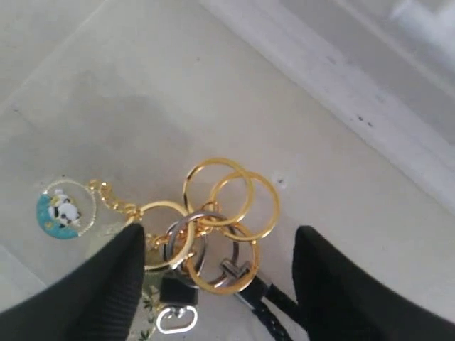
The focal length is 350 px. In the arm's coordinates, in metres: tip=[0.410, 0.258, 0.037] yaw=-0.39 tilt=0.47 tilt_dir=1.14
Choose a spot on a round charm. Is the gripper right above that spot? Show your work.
Round charm: pixel (67, 204)
Going straight down, the gripper lands at: (222, 240)
Offset right in the image ≈ -0.070 m
Offset up in the image ≈ 0.013 m
Image right, in the arm's axes = (cos(yaw), sin(yaw)) = (cos(-0.39), sin(-0.39)) = (0.925, -0.380)
Image up, in the arm's axes = (-sin(yaw), cos(yaw)) = (0.380, 0.925)
Move = offset right × image right + offset up × image up = -0.070 × (0.925, -0.380) + 0.013 × (0.380, 0.925) = (-0.060, 0.039) m
Target = tip + move = (0.410, 0.258) + (-0.060, 0.039) = (0.350, 0.297) m
Length of the move = √((-0.060)² + 0.039²) = 0.072 m
Lined up (within 0.02 m)? 0.072 ≥ 0.02, so no
